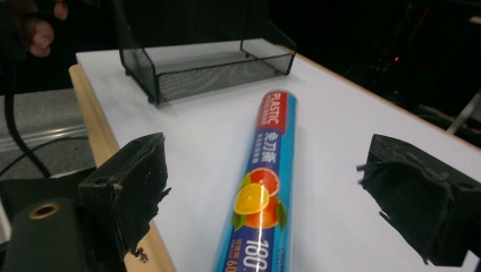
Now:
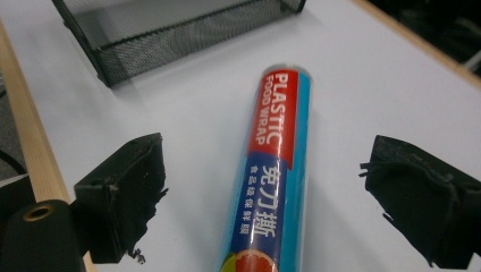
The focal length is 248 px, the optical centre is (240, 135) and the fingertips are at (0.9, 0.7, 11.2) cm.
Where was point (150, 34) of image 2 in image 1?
[188, 71]
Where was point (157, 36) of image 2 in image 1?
[192, 73]
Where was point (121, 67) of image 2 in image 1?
[165, 92]
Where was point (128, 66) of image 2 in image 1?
[169, 92]
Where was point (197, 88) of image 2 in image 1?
[216, 110]
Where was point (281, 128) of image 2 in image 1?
[277, 116]
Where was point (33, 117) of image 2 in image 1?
[102, 118]
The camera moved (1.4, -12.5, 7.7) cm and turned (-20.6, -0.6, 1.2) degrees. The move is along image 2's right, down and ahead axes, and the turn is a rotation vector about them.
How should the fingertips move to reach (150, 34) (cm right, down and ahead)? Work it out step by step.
Match in image 1: (188, 71)
Lens distortion: small
Corrected for the turn = (188, 71) rotated by (20.6, 0.6, -1.2) degrees = (179, -37)
Shift in y = -37 − 34 = -71 px
Pixels from centre = -37 − 135 = -172 px
Depth = (focal length × move down − pixels from centre × move ahead) / shift = (248 × (-12.5) − (-172) × 7.7) / (-71) = (-3100 − (-1324.4)) / (-71) = -1775.6 / (-71) = 25.0 cm
Right of the camera ≈ -9.2 cm
Down from the camera ≈ -10.4 cm
Offset = (right, down, depth) − fingertips = (-9.2, -10.4, 25.0) − (0.9, 0.7, 11.2) = (-10.1, -11.1, 13.8) cm
Would closing now pinch that exact spot? no
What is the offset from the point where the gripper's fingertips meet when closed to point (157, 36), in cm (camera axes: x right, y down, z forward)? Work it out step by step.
Match in image 1: (192, 73)
Lens distortion: small
Corrected for the turn = (192, 73) rotated by (20.6, 0.6, -1.2) degrees = (184, -35)
Shift in y = -35 − 36 = -71 px
Pixels from centre = -35 − 135 = -170 px
Depth = (focal length × move down − pixels from centre × move ahead) / shift = (248 × (-12.5) − (-170) × 7.7) / (-71) = (-3100 − (-1309)) / (-71) = -1791 / (-71) = 25.2 cm
Right of the camera ≈ -8.5 cm
Down from the camera ≈ -10.2 cm
Offset = (right, down, depth) − fingertips = (-8.5, -10.2, 25.2) − (0.9, 0.7, 11.2) = (-9.4, -10.9, 14.0) cm
Would closing now pinch that exact spot? no
